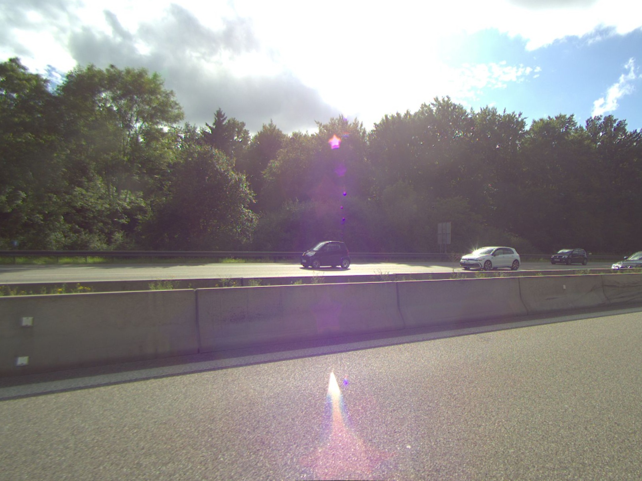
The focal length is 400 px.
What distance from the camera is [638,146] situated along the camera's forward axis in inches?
2438

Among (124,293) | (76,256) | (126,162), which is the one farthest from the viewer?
(126,162)

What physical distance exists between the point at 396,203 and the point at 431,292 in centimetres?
3245

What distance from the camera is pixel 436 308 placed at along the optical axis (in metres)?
7.50

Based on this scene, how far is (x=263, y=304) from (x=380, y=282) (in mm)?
2205

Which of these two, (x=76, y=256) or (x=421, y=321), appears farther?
(x=76, y=256)

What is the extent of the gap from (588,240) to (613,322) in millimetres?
65011

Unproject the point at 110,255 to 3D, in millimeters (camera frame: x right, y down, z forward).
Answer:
(-12510, 869, 24287)

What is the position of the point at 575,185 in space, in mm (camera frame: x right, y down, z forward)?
(40066, -8261, 60064)

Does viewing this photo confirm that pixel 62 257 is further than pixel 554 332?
Yes

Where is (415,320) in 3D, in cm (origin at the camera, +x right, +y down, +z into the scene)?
(172, 141, 711)

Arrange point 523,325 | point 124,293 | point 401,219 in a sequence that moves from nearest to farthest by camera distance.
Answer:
point 124,293 → point 523,325 → point 401,219

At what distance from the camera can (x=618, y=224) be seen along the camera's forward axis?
61.5 metres

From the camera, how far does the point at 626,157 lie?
2452 inches

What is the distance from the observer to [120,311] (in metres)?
5.14

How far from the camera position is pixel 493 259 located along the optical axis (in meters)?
24.0

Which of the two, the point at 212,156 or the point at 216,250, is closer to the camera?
the point at 216,250

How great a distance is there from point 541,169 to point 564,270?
53.4m

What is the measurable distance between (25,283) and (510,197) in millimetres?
60347

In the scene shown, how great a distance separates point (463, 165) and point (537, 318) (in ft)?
174

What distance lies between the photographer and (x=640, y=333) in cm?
658

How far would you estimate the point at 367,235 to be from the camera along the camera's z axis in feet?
124

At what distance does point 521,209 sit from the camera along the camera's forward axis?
2167 inches
